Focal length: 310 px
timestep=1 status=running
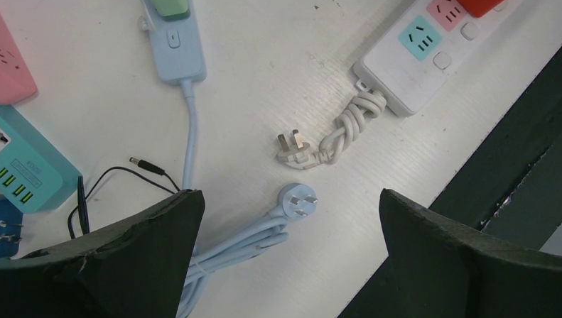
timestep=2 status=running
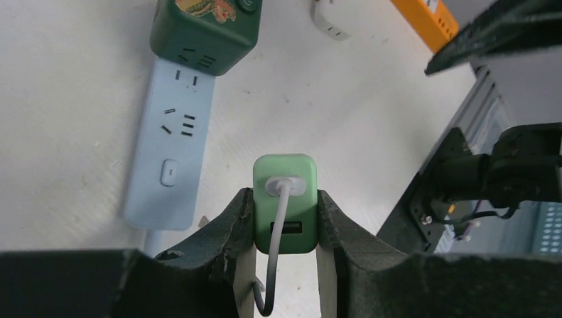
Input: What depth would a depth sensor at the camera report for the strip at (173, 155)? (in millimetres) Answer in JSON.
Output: {"estimate_mm": 217}
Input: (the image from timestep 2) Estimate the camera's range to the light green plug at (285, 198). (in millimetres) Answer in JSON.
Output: {"estimate_mm": 122}
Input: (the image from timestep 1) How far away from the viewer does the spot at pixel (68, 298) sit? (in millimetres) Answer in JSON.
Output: {"estimate_mm": 65}
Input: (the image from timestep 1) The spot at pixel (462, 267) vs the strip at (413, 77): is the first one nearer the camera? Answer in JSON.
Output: {"estimate": true}
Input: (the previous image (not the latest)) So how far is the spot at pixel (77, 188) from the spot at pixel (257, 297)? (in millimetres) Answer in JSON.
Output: {"estimate_mm": 211}
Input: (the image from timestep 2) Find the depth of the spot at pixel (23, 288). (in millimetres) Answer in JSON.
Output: {"estimate_mm": 31}
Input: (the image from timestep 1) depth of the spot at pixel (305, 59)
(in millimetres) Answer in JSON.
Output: {"estimate_mm": 320}
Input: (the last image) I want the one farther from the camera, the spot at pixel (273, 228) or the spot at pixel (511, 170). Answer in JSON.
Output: {"estimate": "spot at pixel (511, 170)"}
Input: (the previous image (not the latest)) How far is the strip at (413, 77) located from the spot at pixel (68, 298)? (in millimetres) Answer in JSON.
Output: {"estimate_mm": 303}
